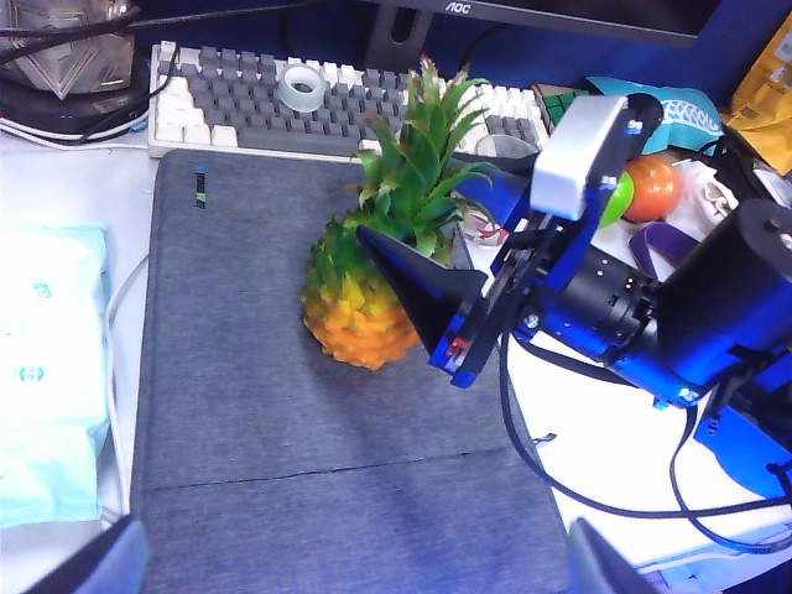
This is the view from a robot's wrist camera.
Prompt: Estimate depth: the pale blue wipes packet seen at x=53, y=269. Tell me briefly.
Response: Approximately 38.1 cm.

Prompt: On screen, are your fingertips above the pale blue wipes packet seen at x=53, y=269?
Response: No.

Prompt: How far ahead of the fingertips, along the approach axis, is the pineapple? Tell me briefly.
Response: Estimated 25.8 cm.

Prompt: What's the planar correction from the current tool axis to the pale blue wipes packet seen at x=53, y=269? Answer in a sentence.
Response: It's 23.2 cm to the left and 8.8 cm down in the gripper's frame.

